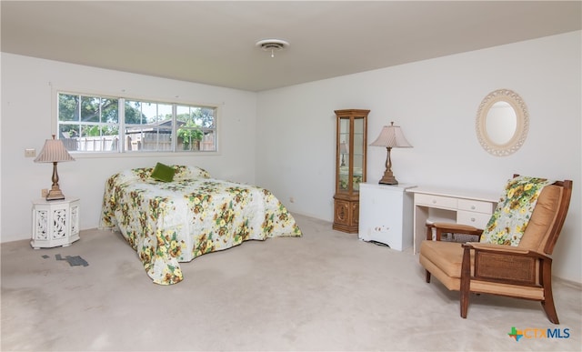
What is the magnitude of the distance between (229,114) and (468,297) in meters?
5.07

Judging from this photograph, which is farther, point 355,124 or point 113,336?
point 355,124

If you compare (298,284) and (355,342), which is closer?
(355,342)

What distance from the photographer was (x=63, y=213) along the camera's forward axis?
4.00 m

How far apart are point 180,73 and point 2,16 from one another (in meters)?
2.30

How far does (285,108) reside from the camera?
614cm

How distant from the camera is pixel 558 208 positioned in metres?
2.38

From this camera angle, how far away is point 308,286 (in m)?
2.95

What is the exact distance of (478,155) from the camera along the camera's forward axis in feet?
12.4

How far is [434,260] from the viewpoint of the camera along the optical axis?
2.75m

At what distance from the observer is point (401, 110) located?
450cm

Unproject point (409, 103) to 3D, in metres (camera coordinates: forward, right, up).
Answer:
(4.41, 1.57, 0.96)

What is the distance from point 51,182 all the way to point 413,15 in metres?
4.72

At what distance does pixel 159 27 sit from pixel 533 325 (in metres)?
3.89

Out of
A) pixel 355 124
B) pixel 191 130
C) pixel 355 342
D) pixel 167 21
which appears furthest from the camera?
pixel 191 130

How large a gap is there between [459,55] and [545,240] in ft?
7.90

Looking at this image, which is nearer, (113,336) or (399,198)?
(113,336)

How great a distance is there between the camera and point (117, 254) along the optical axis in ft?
12.3

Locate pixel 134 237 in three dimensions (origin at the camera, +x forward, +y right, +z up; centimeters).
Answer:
(381, -180, -71)

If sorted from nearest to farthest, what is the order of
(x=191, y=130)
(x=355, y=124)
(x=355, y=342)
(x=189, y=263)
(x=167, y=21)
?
(x=355, y=342), (x=167, y=21), (x=189, y=263), (x=355, y=124), (x=191, y=130)

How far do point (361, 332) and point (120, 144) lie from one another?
4.45 m

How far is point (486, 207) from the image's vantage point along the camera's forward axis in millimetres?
3293

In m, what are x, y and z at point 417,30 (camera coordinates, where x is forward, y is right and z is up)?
(3.15, 1.20, 1.38)
